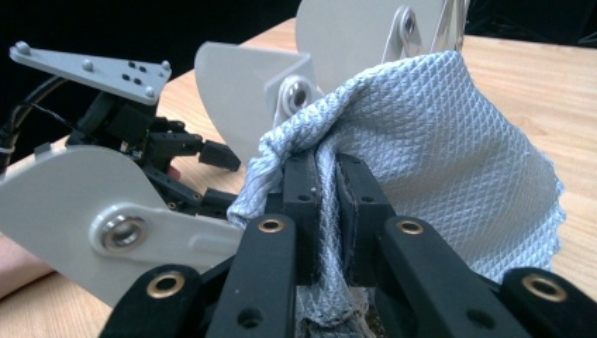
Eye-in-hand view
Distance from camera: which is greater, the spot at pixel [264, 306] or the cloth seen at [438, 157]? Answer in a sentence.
The cloth seen at [438, 157] is more distant.
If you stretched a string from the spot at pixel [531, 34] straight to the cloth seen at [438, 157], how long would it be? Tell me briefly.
Around 1.823 m, point to point.
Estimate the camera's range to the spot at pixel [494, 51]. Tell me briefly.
Looks like 0.380 m.
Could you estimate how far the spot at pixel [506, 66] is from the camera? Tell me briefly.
Somewhere near 0.350 m.
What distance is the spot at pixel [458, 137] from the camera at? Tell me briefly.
0.100 m from the camera.
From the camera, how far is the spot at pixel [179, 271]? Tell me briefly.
About 0.062 m from the camera.
